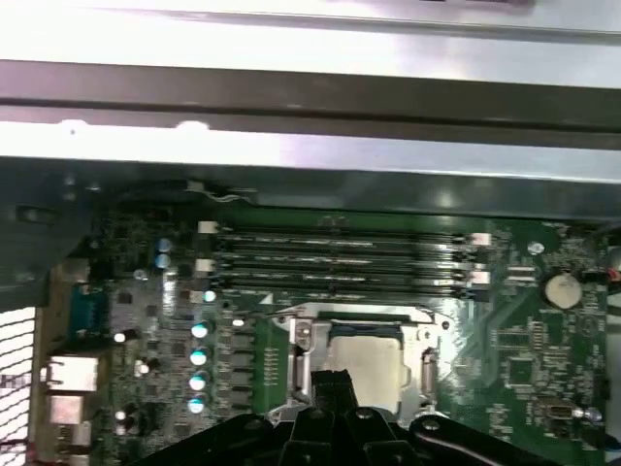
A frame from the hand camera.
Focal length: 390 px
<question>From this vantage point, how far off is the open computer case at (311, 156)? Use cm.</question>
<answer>7.4 cm</answer>
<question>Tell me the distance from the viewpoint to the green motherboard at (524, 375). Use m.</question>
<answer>0.221 m</answer>
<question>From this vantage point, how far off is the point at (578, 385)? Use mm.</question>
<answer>221 mm</answer>
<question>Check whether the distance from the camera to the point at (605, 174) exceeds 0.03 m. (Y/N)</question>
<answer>Y</answer>
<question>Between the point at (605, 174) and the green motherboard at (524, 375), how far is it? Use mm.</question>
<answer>187 mm</answer>
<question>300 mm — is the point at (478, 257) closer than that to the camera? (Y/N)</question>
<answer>Y</answer>
